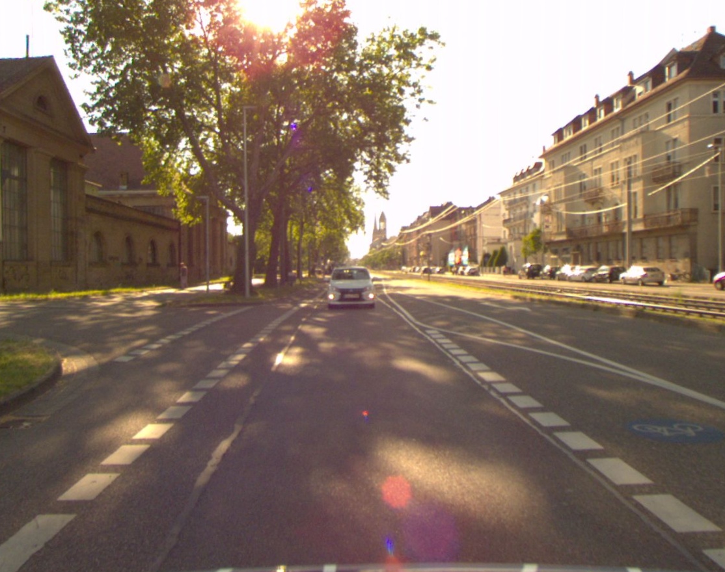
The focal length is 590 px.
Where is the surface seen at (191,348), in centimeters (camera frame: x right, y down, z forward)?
(-340, 122, 1152)

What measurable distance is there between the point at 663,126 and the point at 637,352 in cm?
4628

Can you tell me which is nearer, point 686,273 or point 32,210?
point 32,210

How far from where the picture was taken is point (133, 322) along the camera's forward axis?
15.7 meters

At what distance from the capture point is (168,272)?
4748cm

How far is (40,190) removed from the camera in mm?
26657

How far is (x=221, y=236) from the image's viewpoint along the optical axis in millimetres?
68895

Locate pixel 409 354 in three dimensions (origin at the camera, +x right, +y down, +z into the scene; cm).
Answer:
(79, 119, 1047)

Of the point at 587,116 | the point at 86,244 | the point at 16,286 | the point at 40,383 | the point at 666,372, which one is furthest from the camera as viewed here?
the point at 587,116

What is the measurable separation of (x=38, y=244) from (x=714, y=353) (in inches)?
1055

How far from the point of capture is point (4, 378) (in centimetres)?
772

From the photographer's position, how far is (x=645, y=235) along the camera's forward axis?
2082 inches

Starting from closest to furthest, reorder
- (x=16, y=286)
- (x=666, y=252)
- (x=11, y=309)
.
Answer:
1. (x=11, y=309)
2. (x=16, y=286)
3. (x=666, y=252)

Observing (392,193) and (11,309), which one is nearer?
(11,309)

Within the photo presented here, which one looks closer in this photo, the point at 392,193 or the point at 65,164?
the point at 65,164

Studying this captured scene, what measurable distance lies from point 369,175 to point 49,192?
1881 centimetres

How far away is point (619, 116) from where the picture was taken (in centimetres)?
5623

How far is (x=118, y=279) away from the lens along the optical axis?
121 feet

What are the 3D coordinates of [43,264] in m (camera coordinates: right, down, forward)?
(-15.04, -1.00, 27.02)

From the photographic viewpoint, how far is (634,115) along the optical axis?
179 ft

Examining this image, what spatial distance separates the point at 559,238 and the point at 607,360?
6499cm

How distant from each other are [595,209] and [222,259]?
41520mm

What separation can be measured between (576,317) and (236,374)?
34.0 feet
